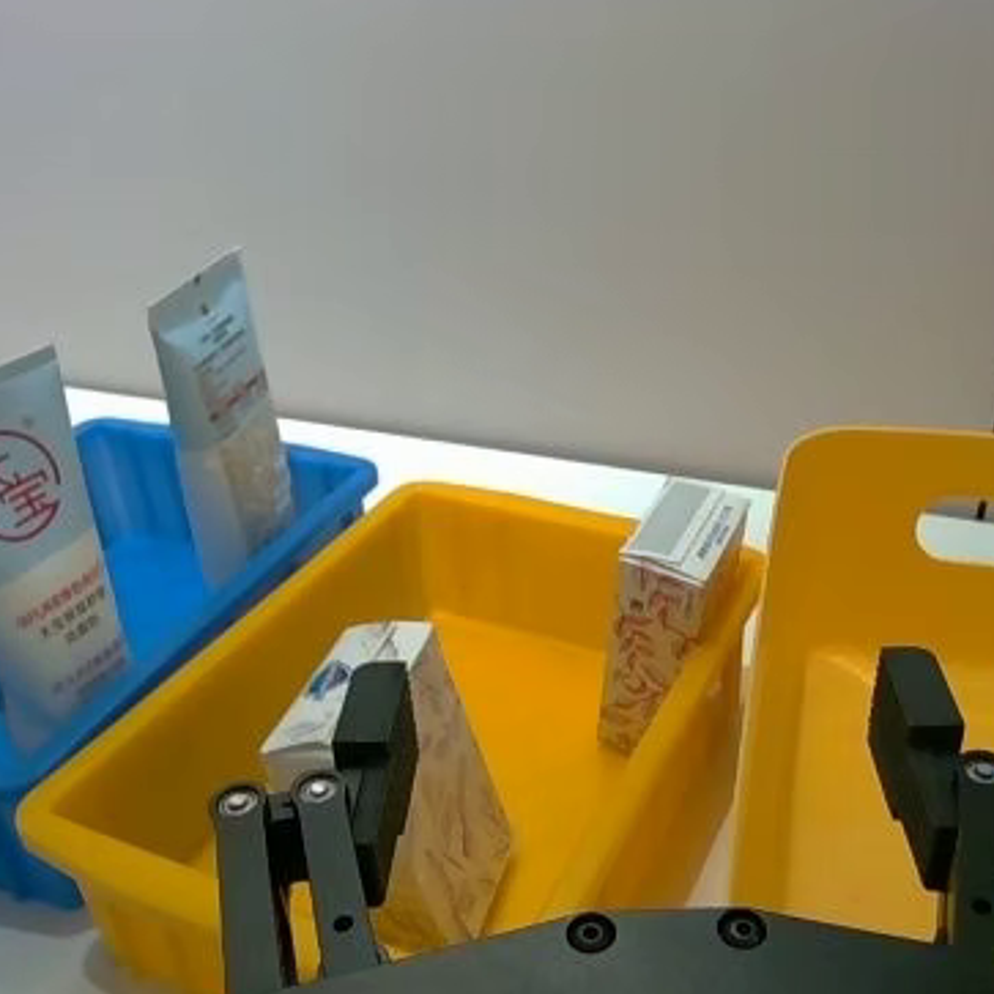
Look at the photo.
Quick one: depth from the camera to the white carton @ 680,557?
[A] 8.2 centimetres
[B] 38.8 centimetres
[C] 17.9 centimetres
[B]

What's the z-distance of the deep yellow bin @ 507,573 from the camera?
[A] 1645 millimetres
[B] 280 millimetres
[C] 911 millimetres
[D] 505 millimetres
[D]

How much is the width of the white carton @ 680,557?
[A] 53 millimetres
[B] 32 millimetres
[B]

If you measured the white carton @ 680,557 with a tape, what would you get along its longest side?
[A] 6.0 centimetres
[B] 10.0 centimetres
[B]

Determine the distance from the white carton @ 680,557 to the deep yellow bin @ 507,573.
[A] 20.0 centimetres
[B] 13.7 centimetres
[B]

